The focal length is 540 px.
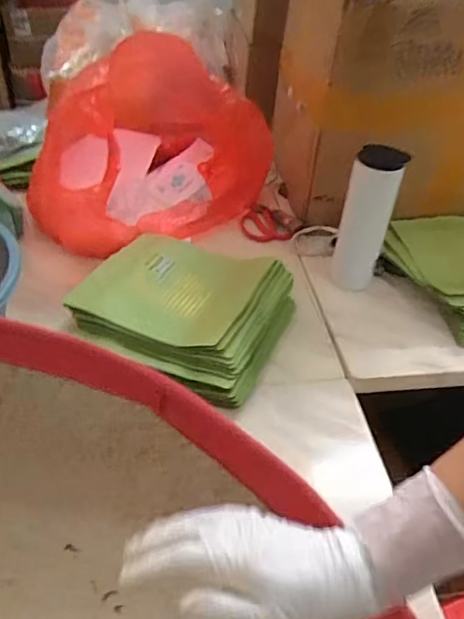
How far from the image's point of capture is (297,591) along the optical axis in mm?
335

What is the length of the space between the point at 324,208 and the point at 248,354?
14.71 inches

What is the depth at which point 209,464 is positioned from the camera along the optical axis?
525 millimetres

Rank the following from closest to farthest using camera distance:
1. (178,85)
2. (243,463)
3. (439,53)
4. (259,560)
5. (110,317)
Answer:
(259,560) < (243,463) < (110,317) < (439,53) < (178,85)

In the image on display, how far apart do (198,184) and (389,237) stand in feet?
1.174

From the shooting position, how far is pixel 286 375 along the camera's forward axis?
0.708 metres

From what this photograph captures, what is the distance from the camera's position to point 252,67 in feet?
3.799

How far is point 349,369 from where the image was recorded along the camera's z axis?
2.418 feet

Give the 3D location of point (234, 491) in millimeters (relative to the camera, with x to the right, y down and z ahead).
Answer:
(2, 175, 521)

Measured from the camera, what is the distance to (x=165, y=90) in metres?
1.012

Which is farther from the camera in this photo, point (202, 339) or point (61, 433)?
point (202, 339)

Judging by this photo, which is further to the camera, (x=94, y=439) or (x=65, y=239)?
(x=65, y=239)

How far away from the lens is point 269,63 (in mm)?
1178

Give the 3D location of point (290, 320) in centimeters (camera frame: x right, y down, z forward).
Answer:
(8.5, 1.5, 78.1)

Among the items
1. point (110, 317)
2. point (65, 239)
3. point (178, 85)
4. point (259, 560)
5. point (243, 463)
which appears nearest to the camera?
point (259, 560)

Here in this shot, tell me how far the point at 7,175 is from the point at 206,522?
2.733 ft

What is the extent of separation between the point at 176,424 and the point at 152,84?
2.308 ft

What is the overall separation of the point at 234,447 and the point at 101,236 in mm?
460

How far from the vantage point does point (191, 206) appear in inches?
37.19

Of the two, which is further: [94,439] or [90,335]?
[90,335]

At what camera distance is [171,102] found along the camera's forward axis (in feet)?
3.475

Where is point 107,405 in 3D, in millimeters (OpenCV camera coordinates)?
(-123, 94, 533)

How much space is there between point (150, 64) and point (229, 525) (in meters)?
0.788
